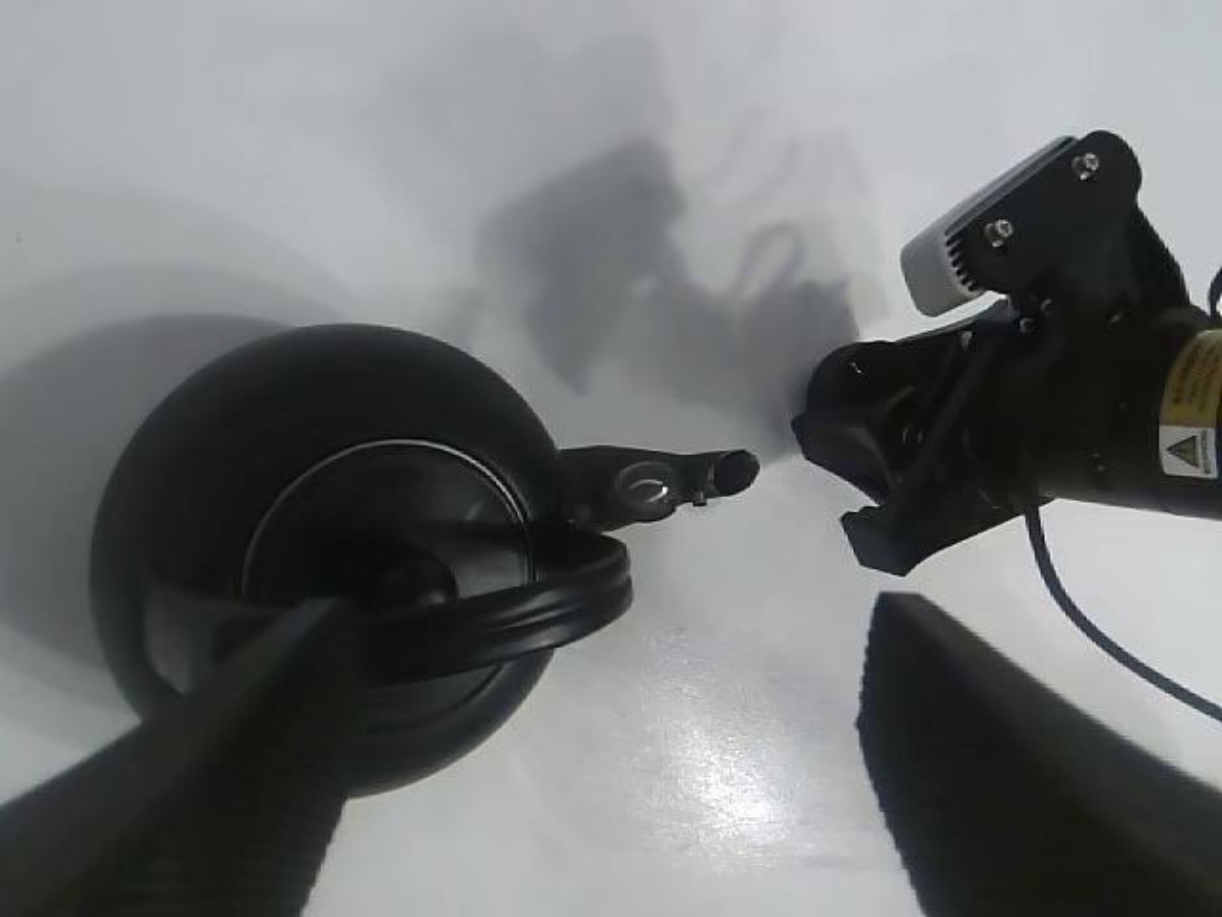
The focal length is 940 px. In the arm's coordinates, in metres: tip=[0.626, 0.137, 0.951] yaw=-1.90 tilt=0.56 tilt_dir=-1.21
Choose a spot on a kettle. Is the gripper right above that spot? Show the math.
Kettle: pixel (316, 533)
Spot straight below the gripper: (376, 535)
Offset right in the picture ≈ -0.014 m
Offset up in the picture ≈ 0.001 m
Picture right, in the arm's axes = (cos(yaw), sin(yaw)) = (cos(-1.90), sin(-1.90)) = (-0.323, -0.946)
Picture up, in the arm's axes = (-sin(yaw), cos(yaw)) = (0.946, -0.323)
Move = offset right × picture right + offset up × picture up = -0.014 × (-0.323, -0.946) + 0.001 × (0.946, -0.323) = (0.005, 0.013) m
New position = tip + move = (0.626, 0.137) + (0.005, 0.013) = (0.631, 0.150) m
Distance to move = √(0.005² + 0.013²) = 0.014 m
Lined up (within 0.02 m)? 0.014 < 0.02, so yes
